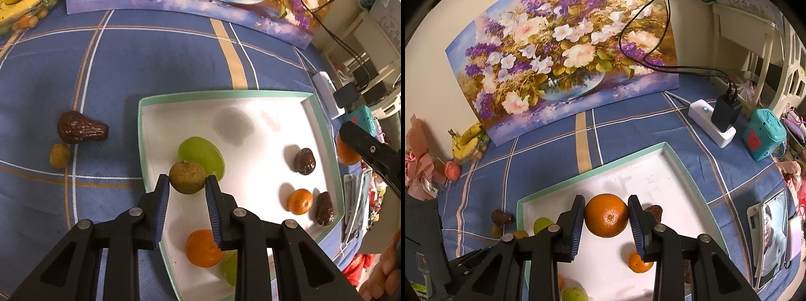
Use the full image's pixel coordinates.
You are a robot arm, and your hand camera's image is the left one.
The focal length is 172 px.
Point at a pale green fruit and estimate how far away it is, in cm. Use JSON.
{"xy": [205, 153], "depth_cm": 14.5}
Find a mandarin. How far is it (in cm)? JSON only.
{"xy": [202, 247], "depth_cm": 12.1}
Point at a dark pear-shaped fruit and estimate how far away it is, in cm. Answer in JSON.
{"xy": [81, 128], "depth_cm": 13.7}
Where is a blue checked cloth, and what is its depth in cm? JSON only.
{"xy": [154, 62], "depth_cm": 20.5}
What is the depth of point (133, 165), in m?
0.161
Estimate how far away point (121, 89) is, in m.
0.183
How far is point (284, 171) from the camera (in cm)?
19.8
